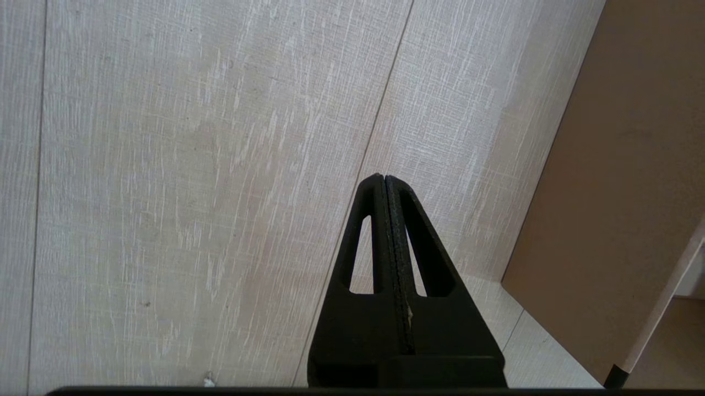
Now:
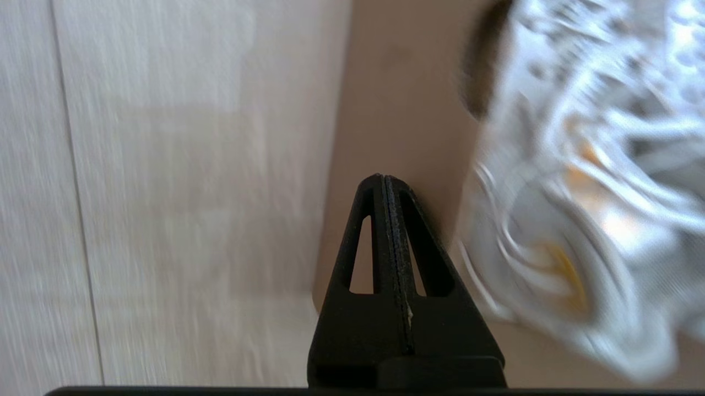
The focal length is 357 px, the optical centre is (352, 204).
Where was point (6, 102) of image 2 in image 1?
[360, 111]
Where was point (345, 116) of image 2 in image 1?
[551, 161]
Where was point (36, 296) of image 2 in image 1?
[316, 238]
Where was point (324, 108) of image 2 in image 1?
[534, 152]
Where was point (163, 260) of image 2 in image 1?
hidden
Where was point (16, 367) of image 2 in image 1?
[283, 283]
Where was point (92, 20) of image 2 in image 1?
[424, 71]
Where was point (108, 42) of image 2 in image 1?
[427, 86]
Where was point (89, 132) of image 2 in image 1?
[393, 138]
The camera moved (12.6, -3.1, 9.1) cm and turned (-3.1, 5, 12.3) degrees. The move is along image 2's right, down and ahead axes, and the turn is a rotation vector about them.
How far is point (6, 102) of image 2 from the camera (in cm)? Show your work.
In image 1: (360, 111)
Lens distortion: small
Without the rotation = (360, 111) rotated by (3.1, -5, -12.3) degrees = (306, 94)
Parallax in x = 306 - 6 = 300 px
Pixels from centre = 306 - 352 = -46 px
Depth = (focal length · move right - pixels from centre · move ahead) / parallax = (357 · 12.6 - (-46) · 9.1) / 300 = (4498.2 - (-418.6)) / 300 = 4916.8 / 300 = 16.4 cm
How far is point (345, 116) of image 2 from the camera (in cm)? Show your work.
In image 1: (551, 161)
Lens distortion: small
Without the rotation = (551, 161) rotated by (3.1, -5, -12.3) degrees = (499, 107)
Parallax in x = 499 - 345 = 154 px
Pixels from centre = 499 - 352 = 147 px
Depth = (focal length · move right - pixels from centre · move ahead) / parallax = (357 · 12.6 - 147 · 9.1) / 154 = (4498.2 - 1337.7) / 154 = 3160.5 / 154 = 20.5 cm
